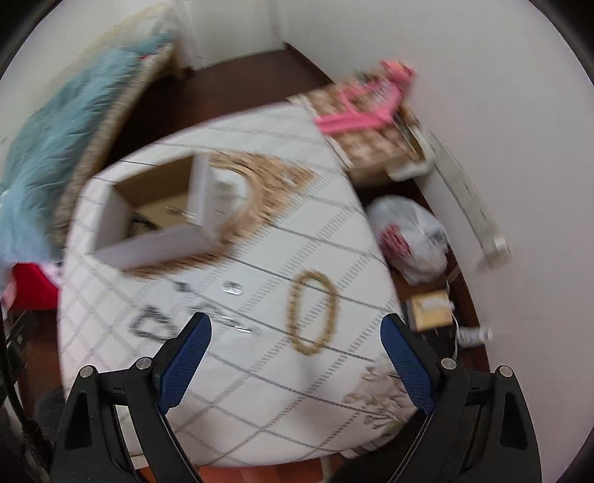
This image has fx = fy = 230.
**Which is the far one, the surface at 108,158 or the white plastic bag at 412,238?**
surface at 108,158

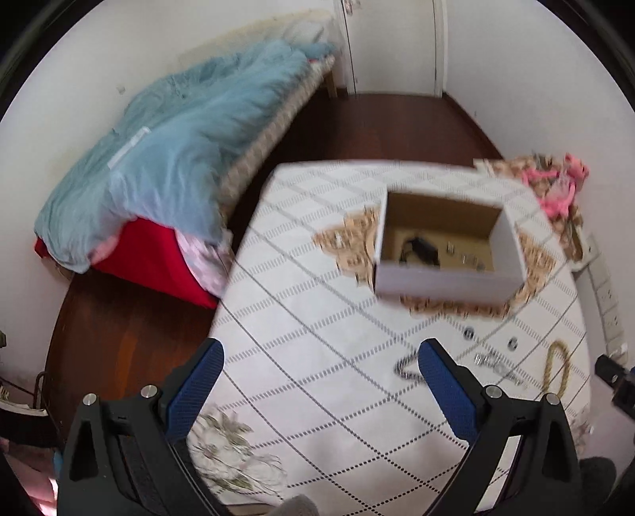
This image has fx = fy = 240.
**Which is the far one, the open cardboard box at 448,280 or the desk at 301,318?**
desk

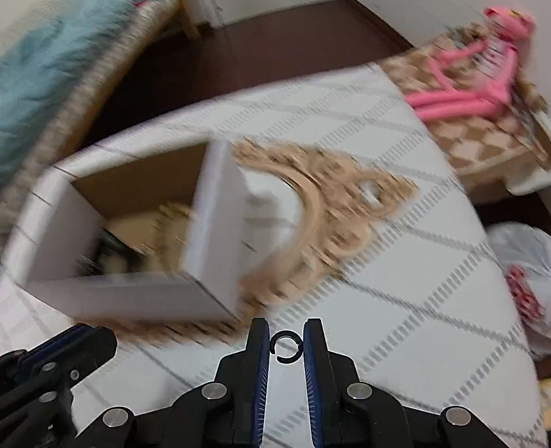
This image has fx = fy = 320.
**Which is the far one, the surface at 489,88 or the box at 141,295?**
surface at 489,88

